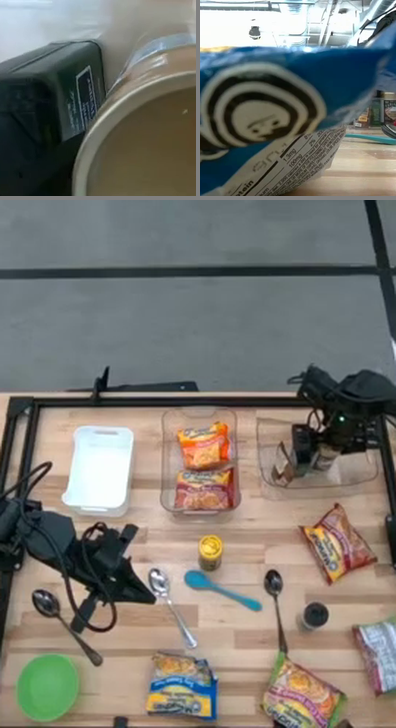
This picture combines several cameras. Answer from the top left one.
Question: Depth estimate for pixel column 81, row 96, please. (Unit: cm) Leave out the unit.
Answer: 13.4

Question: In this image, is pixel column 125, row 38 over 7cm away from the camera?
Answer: Yes.

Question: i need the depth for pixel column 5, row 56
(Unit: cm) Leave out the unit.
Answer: 18.8

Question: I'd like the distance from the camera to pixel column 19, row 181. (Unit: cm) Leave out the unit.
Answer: 7.2

